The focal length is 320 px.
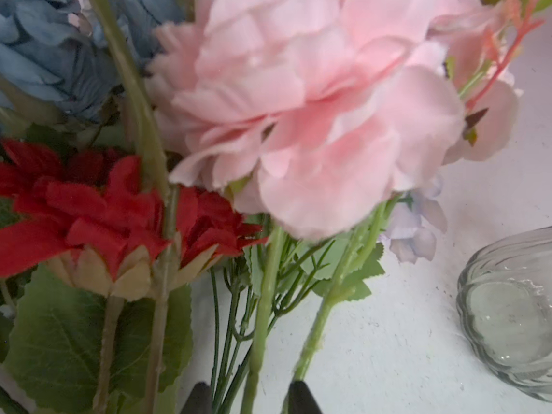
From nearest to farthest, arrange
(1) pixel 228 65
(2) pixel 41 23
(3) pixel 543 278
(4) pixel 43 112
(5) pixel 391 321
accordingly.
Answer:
(1) pixel 228 65, (2) pixel 41 23, (4) pixel 43 112, (3) pixel 543 278, (5) pixel 391 321

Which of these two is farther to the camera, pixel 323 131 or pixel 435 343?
pixel 435 343

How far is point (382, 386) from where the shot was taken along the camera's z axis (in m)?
0.214

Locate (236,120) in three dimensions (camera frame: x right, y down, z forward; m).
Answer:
(-0.008, -0.017, 0.067)

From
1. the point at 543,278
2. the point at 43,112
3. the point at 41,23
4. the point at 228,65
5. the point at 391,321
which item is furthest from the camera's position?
the point at 391,321

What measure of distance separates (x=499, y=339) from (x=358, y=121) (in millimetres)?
221

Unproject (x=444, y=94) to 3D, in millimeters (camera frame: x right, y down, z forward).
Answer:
(36, -23, 74)

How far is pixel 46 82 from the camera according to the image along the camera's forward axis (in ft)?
0.329

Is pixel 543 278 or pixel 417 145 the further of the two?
pixel 543 278

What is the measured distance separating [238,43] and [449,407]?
0.824ft

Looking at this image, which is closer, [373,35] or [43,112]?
[373,35]

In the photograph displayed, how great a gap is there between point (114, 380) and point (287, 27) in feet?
0.439

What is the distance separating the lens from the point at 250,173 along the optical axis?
0.072 metres

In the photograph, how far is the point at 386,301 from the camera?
24.2cm

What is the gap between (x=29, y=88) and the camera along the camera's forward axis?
98 mm

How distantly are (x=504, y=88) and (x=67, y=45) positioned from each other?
145 millimetres

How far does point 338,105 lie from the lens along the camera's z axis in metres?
0.067

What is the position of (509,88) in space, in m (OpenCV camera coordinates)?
(0.080, -0.038, 0.120)

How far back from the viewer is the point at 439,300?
0.832ft

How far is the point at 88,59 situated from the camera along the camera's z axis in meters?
0.105

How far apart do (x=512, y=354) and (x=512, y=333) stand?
1.3 centimetres

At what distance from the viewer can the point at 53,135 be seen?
124mm

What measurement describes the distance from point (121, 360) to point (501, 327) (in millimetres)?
227
